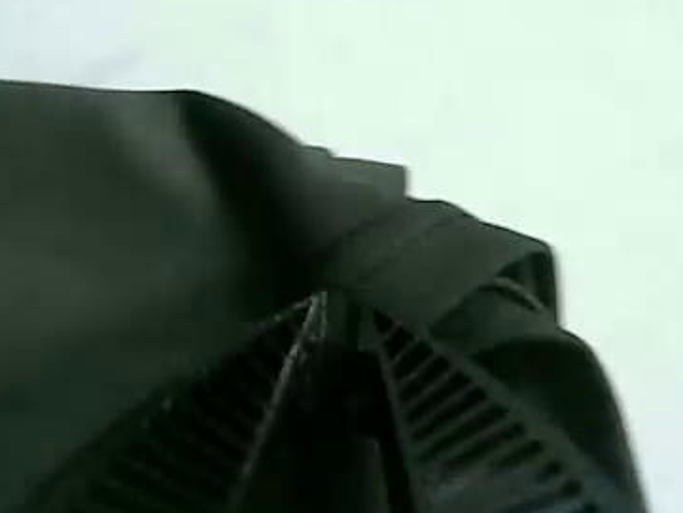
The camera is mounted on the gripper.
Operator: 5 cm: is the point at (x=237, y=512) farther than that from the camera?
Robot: Yes
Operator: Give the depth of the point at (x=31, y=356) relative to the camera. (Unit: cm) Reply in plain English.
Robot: 14.4 cm, roughly.
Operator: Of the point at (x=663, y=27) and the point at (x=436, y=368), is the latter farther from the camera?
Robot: No
